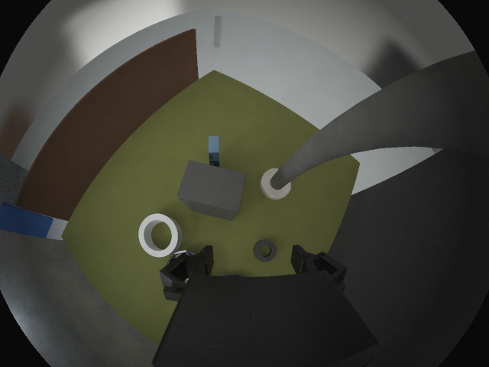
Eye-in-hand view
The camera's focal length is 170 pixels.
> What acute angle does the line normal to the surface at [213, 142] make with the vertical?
about 0°
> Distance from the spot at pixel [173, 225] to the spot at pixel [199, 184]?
about 15.4 cm
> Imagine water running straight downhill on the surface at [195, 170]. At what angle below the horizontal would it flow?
about 0°
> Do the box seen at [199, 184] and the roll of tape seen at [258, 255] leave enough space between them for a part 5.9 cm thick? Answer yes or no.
yes
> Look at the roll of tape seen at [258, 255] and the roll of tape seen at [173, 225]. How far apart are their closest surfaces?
about 18.8 cm
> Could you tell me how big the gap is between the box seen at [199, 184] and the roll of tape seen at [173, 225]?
about 5.3 cm
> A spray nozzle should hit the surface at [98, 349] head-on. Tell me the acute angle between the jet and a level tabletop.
about 0°
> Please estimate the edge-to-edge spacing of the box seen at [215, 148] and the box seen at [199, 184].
about 3.7 cm
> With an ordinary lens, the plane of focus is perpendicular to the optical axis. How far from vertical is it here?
about 70°
